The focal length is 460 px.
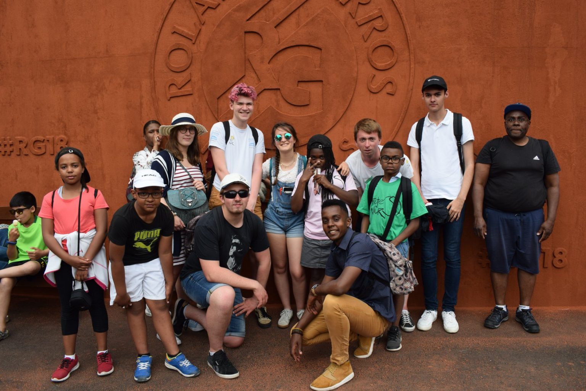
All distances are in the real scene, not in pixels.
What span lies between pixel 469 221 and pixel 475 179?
551 mm

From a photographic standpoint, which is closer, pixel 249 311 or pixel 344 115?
pixel 249 311

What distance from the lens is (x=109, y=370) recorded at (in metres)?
3.40

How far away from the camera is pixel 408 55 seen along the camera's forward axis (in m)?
4.58

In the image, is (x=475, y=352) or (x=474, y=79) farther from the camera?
(x=474, y=79)

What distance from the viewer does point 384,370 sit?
3414 mm

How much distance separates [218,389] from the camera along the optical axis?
320 cm

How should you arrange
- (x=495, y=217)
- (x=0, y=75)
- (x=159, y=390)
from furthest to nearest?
1. (x=0, y=75)
2. (x=495, y=217)
3. (x=159, y=390)

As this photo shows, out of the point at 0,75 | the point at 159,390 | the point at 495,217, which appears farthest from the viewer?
the point at 0,75

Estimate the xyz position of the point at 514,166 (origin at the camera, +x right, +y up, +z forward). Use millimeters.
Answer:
(1964, 257, 4090)

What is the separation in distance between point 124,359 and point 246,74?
2.88 metres

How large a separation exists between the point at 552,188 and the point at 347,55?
2284 millimetres

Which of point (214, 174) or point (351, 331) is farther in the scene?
point (214, 174)

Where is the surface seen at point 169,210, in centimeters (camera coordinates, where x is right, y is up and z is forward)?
(-94, -11, 352)

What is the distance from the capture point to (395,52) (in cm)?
457

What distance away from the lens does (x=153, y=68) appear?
15.7 feet

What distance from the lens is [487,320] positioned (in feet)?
13.7

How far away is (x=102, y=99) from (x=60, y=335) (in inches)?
94.9

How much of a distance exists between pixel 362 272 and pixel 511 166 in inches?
70.8

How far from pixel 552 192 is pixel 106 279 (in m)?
3.87

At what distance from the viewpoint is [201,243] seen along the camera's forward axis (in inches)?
136

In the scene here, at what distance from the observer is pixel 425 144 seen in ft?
13.9

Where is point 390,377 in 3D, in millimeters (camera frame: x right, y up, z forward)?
(704, -1312, 3318)
